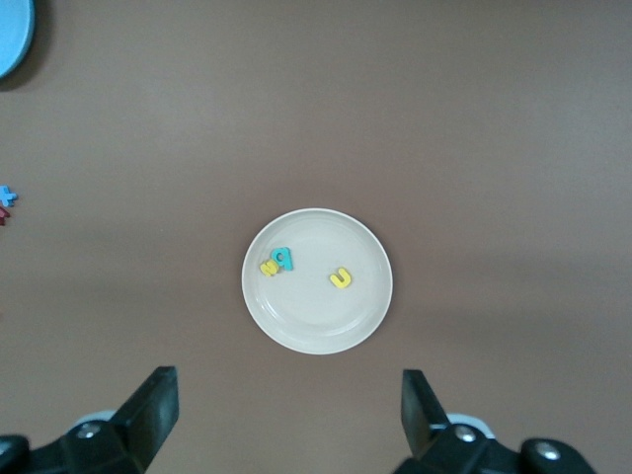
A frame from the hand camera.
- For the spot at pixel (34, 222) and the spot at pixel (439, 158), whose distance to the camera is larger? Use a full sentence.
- Looking at the spot at pixel (34, 222) and the spot at pixel (439, 158), the one further back is the spot at pixel (34, 222).
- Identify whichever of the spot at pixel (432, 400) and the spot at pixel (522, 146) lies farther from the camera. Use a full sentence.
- Comparing the spot at pixel (522, 146) and the spot at pixel (432, 400), the more distant object is the spot at pixel (522, 146).
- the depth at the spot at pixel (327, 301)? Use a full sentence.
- By my estimate, the spot at pixel (327, 301) is 0.524 m from the camera.
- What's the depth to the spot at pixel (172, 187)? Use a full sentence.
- Measured from the camera, the spot at pixel (172, 187) is 0.528 m away.
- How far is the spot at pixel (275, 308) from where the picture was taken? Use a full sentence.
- The camera sees the spot at pixel (275, 308) at a depth of 0.532 m.
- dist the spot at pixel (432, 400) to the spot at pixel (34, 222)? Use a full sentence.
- The distance from the spot at pixel (432, 400) to the spot at pixel (34, 222) is 0.644 m.
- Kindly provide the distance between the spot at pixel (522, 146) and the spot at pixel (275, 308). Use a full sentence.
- The spot at pixel (522, 146) and the spot at pixel (275, 308) sit about 0.380 m from each other.
